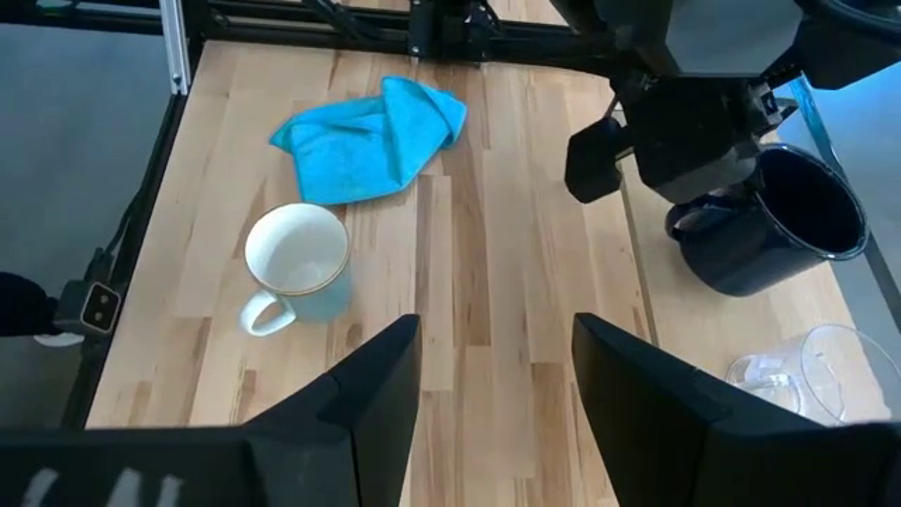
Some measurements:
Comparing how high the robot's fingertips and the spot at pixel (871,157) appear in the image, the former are lower.
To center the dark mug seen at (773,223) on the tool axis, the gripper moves 0.218m right and 0.039m down.
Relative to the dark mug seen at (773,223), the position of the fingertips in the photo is lower.
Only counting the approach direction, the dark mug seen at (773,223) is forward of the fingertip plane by 0.221m.
